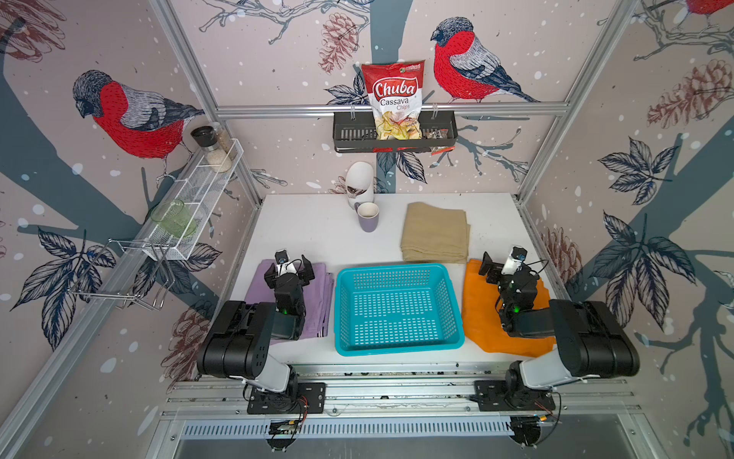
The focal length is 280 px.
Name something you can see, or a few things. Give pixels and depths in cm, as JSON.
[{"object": "folded orange long pants", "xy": [483, 321], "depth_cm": 86.1}, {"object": "folded purple long pants", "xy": [319, 294], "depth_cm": 91.5}, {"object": "folded beige long pants", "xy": [431, 234], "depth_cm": 108.1}, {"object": "green glass cup", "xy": [172, 215], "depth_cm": 72.3}, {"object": "spice jar black lid", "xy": [205, 135], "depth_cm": 80.1}, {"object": "red Chuba chips bag", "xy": [394, 90], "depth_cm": 81.5}]
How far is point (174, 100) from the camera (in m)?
0.79
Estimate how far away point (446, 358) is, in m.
0.83
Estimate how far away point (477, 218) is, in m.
1.18
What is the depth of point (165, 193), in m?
0.75
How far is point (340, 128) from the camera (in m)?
0.96
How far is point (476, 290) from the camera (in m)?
0.92
